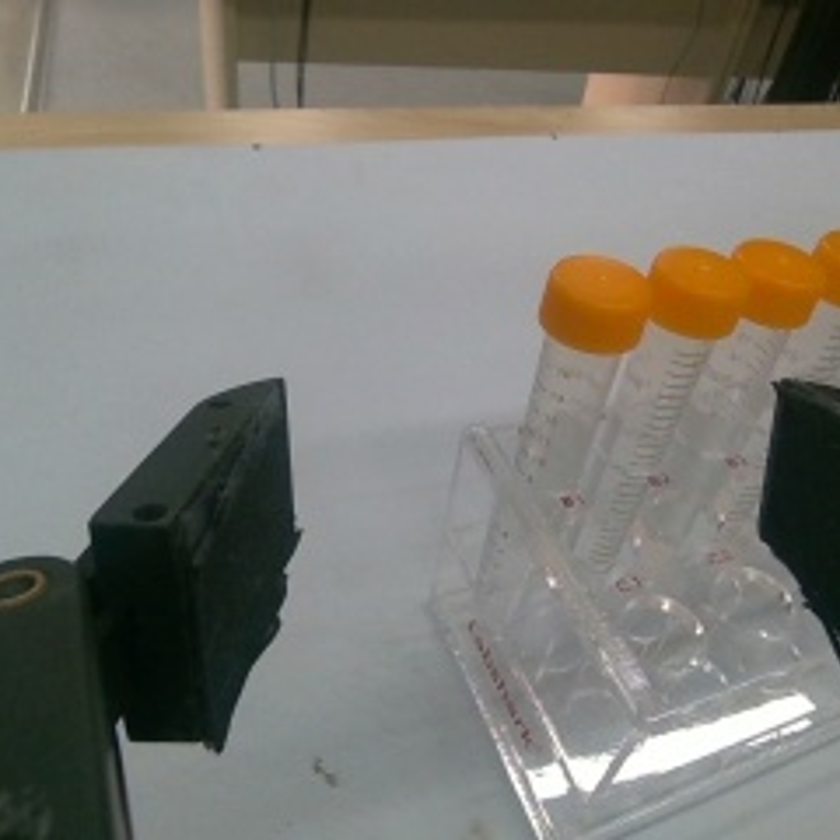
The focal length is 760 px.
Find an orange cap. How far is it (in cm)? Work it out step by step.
Position in the image: (596, 299)
Edge pixels: (548, 291), (646, 318)
Apparent span = sqrt((646 - 548)**2 + (318 - 291)**2) = 102 px
Physical span ~ 1.9 cm
Distance from the camera = focal length * physical span / apparent span = 760 * 1.9 / 102 = 14.2 cm
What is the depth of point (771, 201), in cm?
48.5
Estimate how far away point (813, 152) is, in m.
0.562
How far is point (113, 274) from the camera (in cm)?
32.8
